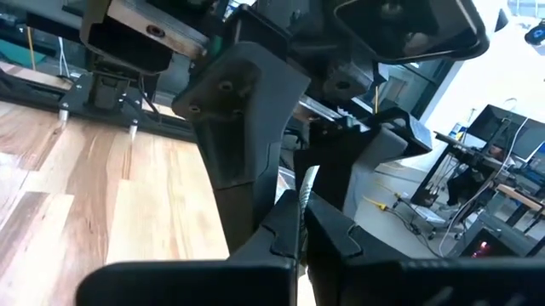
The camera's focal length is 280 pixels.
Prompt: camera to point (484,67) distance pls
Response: 4.234 m

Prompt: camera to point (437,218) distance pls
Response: 3.462 m

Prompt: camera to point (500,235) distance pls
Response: 2.466 m

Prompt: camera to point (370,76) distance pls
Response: 0.135 m

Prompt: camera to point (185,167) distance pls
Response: 0.493 m

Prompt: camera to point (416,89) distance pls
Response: 4.639 m

